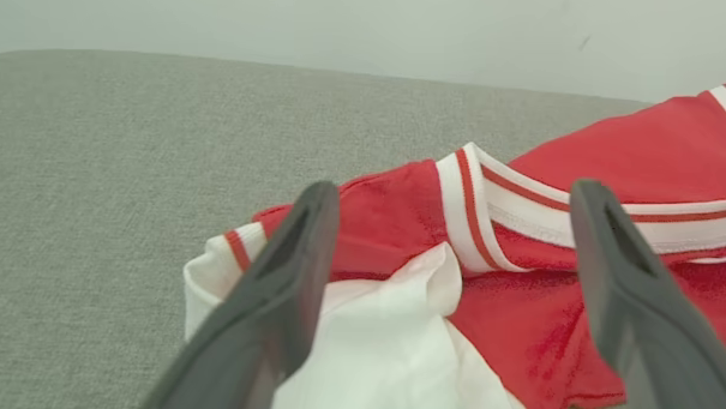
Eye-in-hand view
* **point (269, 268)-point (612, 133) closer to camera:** Point (269, 268)
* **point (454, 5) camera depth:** 56 cm
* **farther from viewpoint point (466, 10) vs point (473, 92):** Point (466, 10)
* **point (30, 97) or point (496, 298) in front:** Point (496, 298)
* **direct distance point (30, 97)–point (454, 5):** 37 cm
